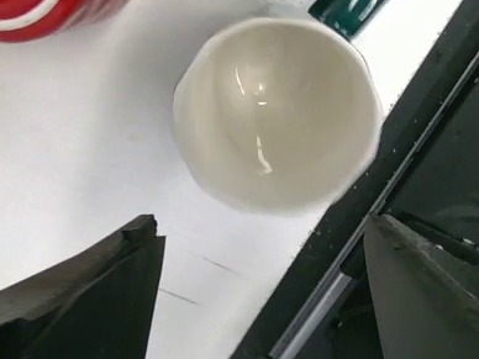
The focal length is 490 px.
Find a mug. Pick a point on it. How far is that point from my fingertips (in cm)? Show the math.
Where the fingertips would meet: at (264, 225), depth ~ 14.9 cm
Mug: at (279, 109), depth ~ 30.7 cm
Forward = object depth - fingertip depth = 30.7 - 14.9 = 15.8 cm
Right of the fingertips ~ 0.8 cm
Down from the fingertips ~ -5.5 cm
Straight-line distance = sqrt(forward**2 + right**2 + down**2) = sqrt(15.8**2 + 0.8**2 + (-5.5)**2) = 16.7 cm
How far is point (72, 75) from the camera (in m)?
0.30
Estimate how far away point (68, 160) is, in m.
0.32
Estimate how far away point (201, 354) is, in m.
0.39
